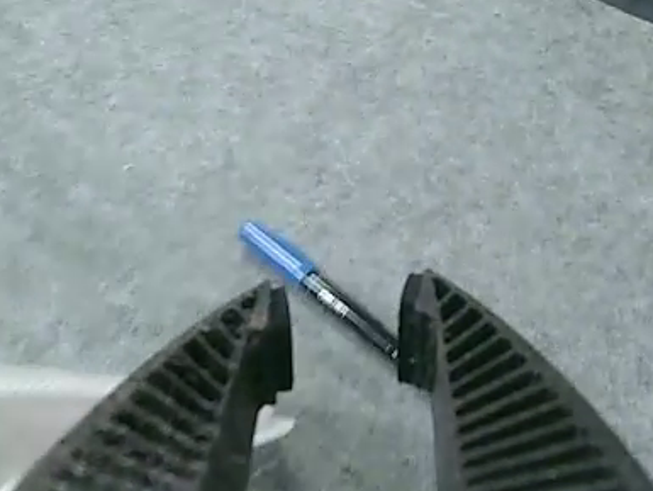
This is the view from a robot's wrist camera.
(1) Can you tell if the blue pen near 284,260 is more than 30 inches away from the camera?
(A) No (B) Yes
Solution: A
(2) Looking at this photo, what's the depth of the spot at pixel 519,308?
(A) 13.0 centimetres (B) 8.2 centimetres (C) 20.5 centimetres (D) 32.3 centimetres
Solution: D
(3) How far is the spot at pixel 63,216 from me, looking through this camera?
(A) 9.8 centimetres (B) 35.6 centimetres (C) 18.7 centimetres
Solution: B
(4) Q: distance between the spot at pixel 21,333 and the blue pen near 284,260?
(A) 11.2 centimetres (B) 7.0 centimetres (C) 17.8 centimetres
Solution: A
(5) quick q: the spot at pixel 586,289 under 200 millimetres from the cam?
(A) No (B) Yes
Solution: A
